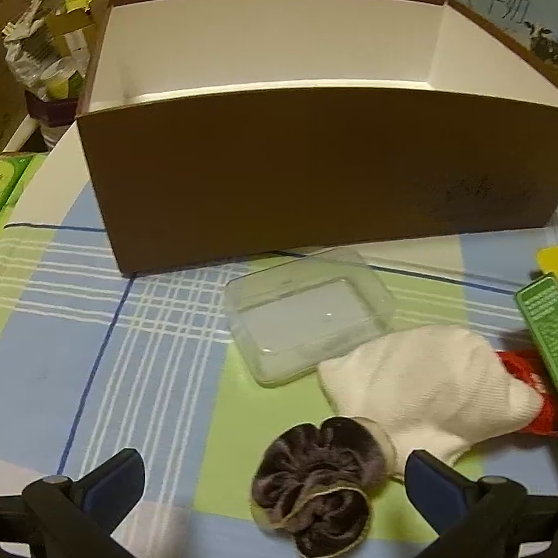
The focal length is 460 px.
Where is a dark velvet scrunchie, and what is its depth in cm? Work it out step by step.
Position in the image: (313, 476)
Edge pixels: (286, 531), (365, 427)
Size in pixels = √((365 - 286)² + (531 - 427)²) = 131 px
Real size ≈ 5.5 cm
Distance from the camera = focal length · real size / size in pixels = 460 · 5.5 / 131 = 19.3 cm
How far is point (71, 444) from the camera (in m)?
0.221
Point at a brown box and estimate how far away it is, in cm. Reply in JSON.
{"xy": [275, 116], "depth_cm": 20.6}
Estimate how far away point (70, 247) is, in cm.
29.5
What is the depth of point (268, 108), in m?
0.201
